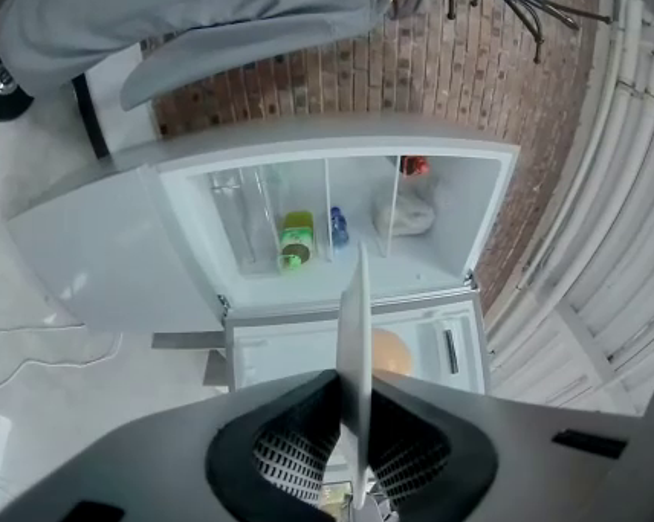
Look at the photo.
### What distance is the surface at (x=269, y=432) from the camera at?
6.3 centimetres

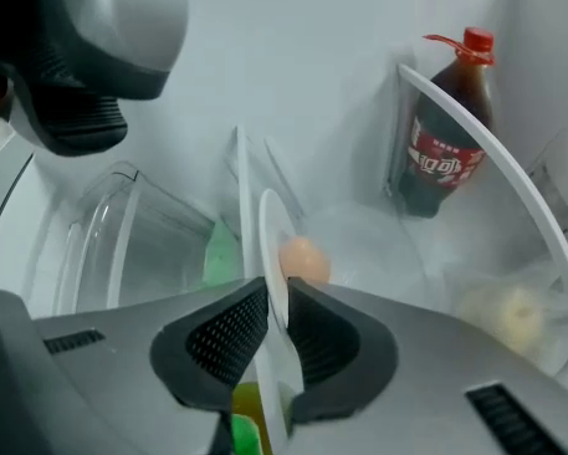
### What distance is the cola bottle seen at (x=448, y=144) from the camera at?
15.2 centimetres

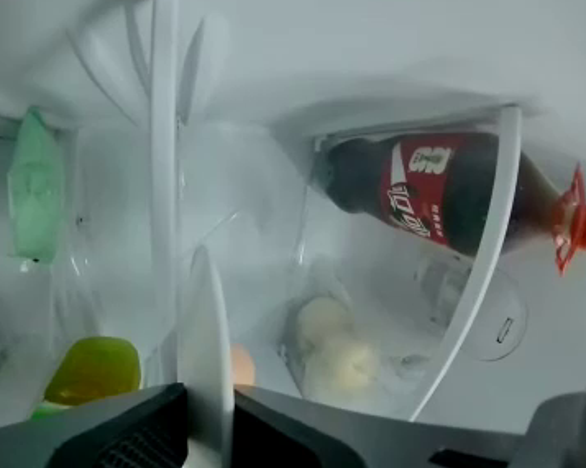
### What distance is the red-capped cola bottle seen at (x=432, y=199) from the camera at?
21.1 centimetres

